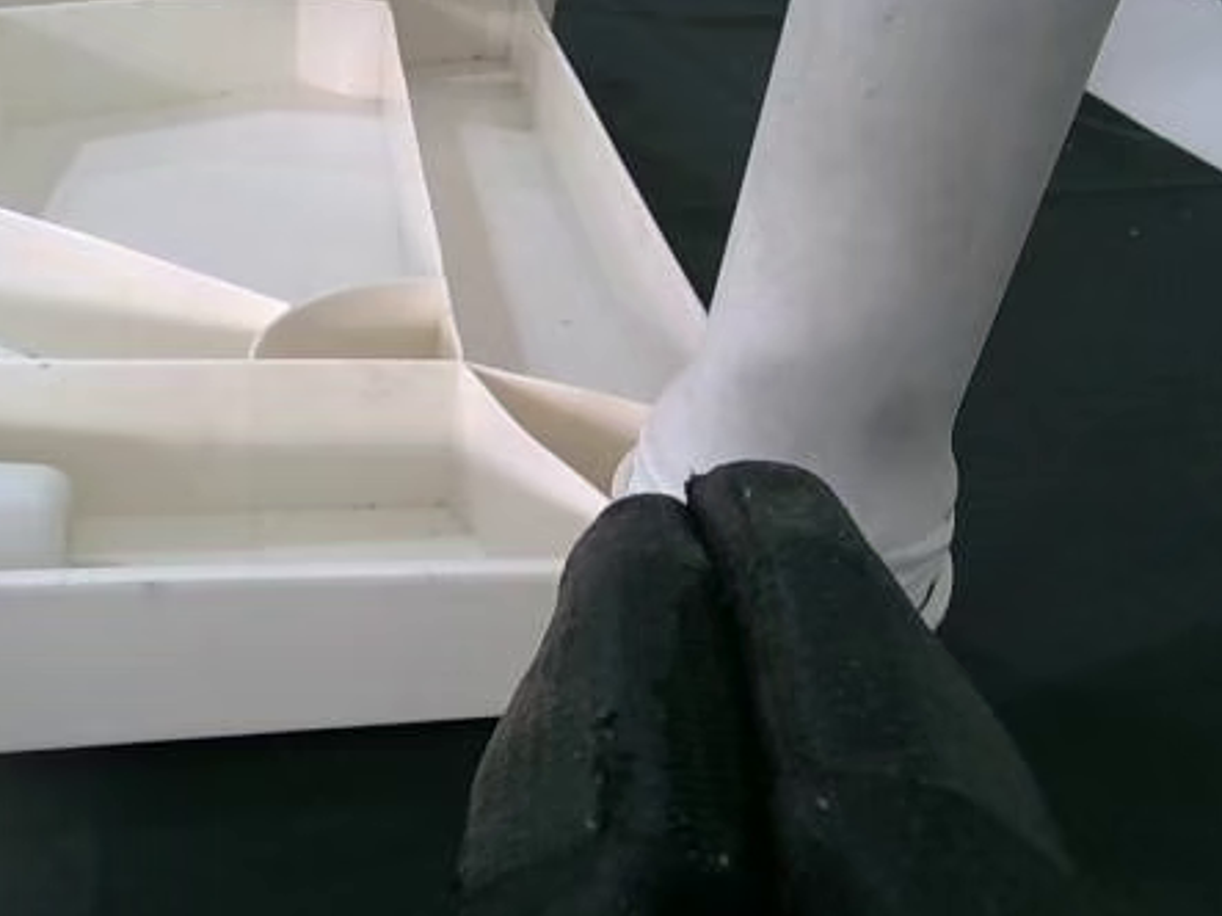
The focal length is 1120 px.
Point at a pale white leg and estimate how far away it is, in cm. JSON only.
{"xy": [939, 34], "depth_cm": 11.9}
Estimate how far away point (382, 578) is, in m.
0.146
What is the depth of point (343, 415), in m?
0.186
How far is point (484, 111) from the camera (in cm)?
36.0
